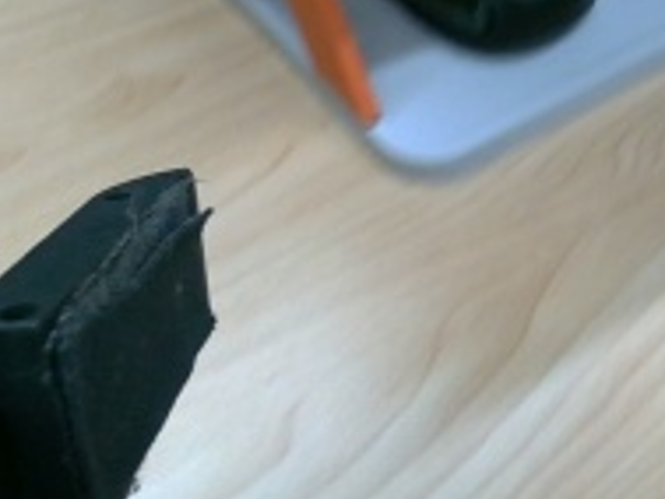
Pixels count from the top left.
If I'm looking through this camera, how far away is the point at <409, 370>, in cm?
23.3

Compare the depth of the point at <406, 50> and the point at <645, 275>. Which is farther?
point at <406, 50>

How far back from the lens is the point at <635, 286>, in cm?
24.0

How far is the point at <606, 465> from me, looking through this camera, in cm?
20.7

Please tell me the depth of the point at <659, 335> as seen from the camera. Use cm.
22.8

